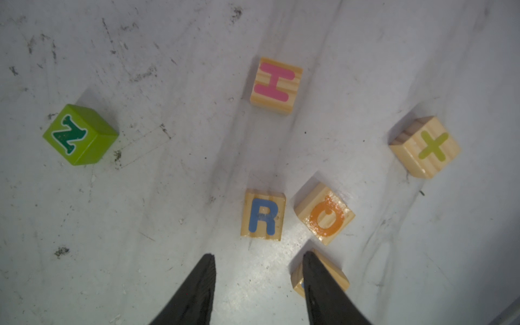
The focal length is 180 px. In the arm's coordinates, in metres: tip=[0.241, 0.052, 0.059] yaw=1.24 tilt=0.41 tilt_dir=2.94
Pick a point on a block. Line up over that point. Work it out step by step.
Block: pixel (80, 134)
Spot straight below the gripper: (260, 233)
Gap right in the picture ≈ -0.124 m
Gap up in the picture ≈ 0.064 m
Picture right, in the arm's axes = (cos(yaw), sin(yaw)) = (cos(1.24), sin(1.24)) = (0.325, 0.946)
Picture up, in the arm's axes = (-sin(yaw), cos(yaw)) = (-0.946, 0.325)
Move = gap right · picture right + gap up · picture up = -0.124 · (0.325, 0.946) + 0.064 · (-0.946, 0.325) = (-0.101, -0.097) m
New position = tip + move = (0.241, 0.052) + (-0.101, -0.097) = (0.140, -0.045) m
Distance to move = √((-0.101)² + (-0.097)²) = 0.140 m
Lined up to begin with (within 0.02 m)? 0.140 ≥ 0.02, so no
